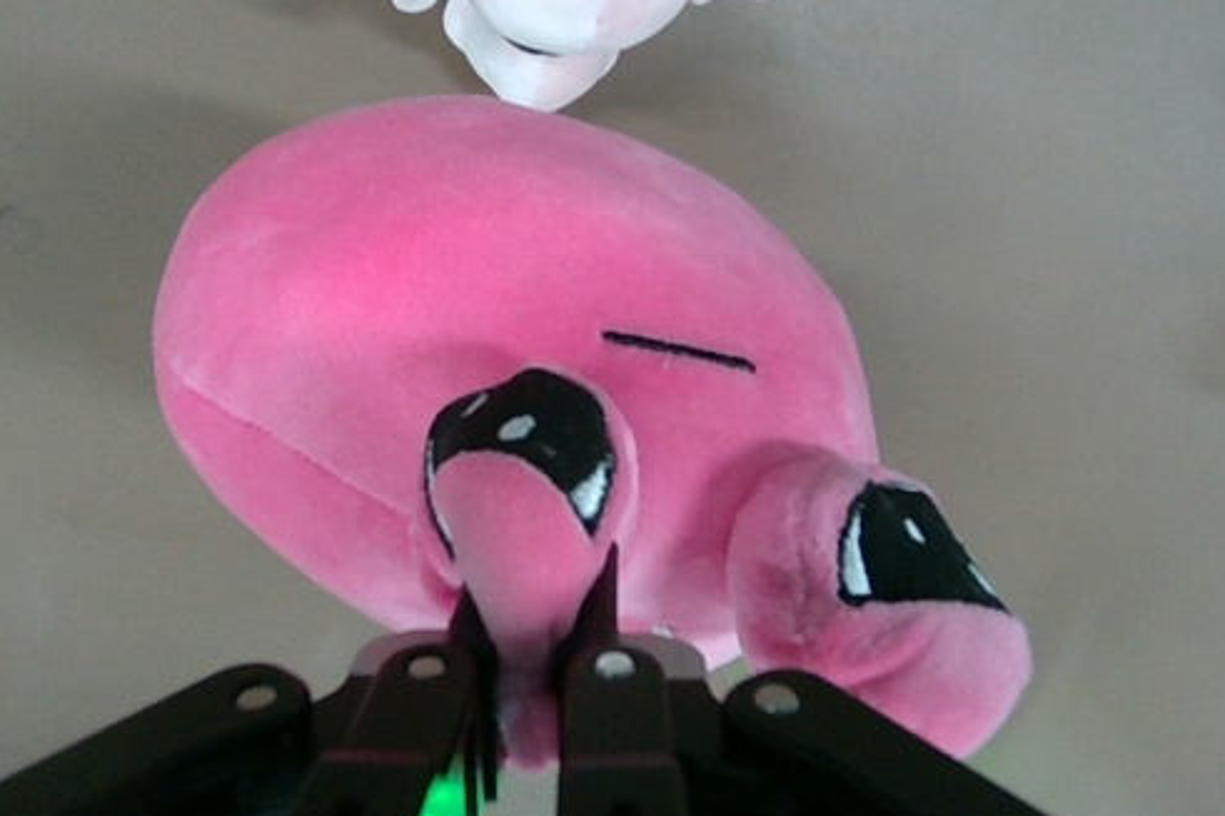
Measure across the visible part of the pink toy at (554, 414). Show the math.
Actual span ≈ 18.1 cm
Opposite edges: (255, 152), (913, 729)
Apparent span = √((913 − 255)² + (729 − 152)²) = 875 px
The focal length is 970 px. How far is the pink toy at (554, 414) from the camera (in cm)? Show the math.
Depth = focal length × actual span ÷ apparent span = 970 × 18.1 ÷ 875 = 20.1 cm
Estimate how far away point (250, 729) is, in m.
0.106
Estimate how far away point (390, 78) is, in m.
0.528
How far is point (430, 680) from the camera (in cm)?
11.7
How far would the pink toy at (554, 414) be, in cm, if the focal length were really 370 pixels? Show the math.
Depth = focal length × actual span ÷ apparent span = 370 × 18.1 ÷ 875 = 7.7 cm
